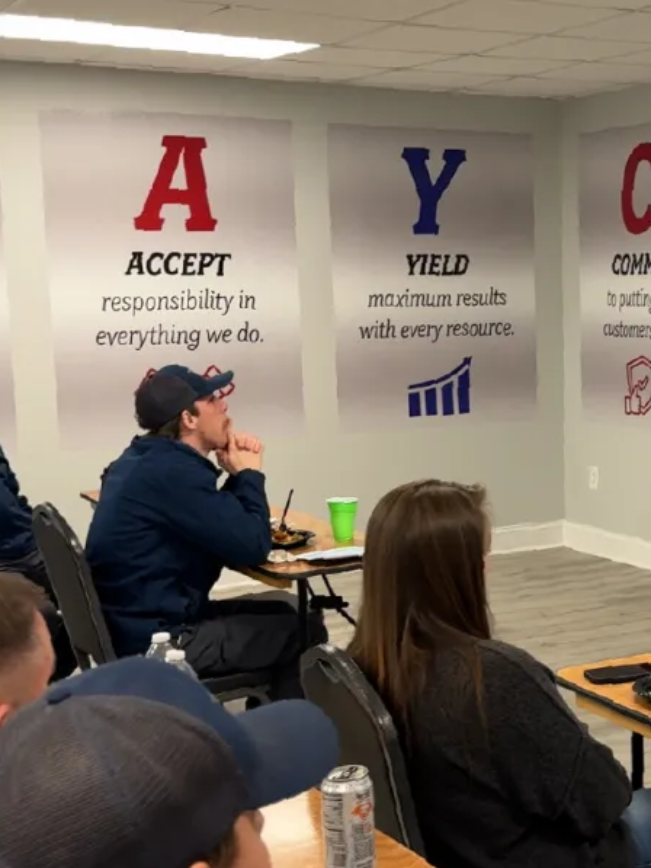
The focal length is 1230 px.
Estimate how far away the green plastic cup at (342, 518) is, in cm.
402.0
